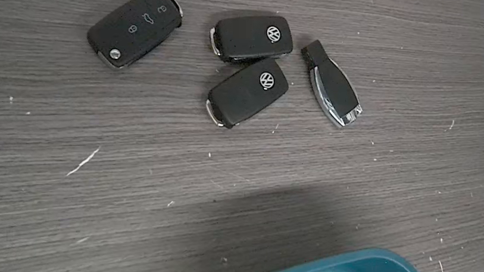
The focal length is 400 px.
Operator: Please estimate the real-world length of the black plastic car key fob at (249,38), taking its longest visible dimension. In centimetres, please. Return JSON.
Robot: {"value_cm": 7.0}
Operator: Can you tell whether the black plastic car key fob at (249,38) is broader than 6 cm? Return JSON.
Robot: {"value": false}
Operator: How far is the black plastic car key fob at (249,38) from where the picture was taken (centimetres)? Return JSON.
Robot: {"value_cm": 32.3}
